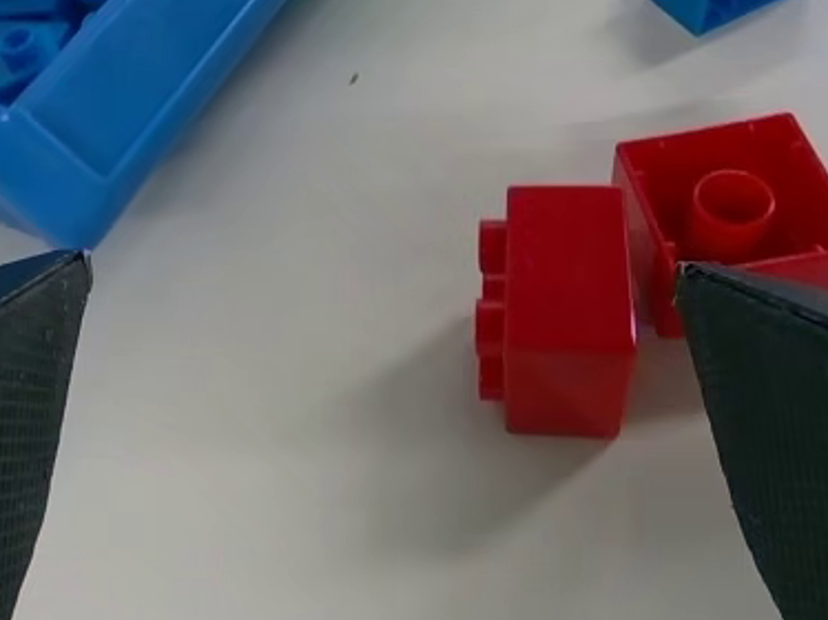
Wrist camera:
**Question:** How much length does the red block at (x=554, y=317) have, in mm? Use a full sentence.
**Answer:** The longest measurement of the red block at (x=554, y=317) is around 42 mm.

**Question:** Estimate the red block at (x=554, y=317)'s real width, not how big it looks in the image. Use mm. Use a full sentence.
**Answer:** The red block at (x=554, y=317) is roughly 25 mm across.

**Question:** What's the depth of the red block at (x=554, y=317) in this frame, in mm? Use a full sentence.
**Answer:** From where the picture was taken, the red block at (x=554, y=317) is about 135 mm away.

